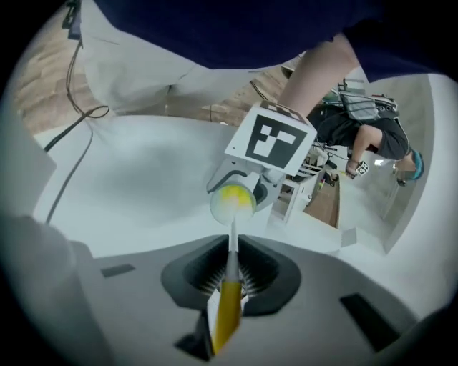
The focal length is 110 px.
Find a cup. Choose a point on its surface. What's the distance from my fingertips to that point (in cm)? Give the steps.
Where the fingertips would meet: at (225, 232), depth: about 10.7 cm
Cup: at (232, 203), depth: about 17.5 cm
Ahead = object depth - fingertip depth = 17.5 - 10.7 = 6.8 cm
Right of the fingertips: about 0.8 cm
Down from the fingertips: about -1.8 cm
Distance = sqrt(ahead^2 + right^2 + down^2) = sqrt(6.8^2 + 0.8^2 + (-1.8)^2) = 7.1 cm
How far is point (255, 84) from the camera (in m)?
1.159
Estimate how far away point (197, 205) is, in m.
0.314
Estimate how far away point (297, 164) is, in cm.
11.5
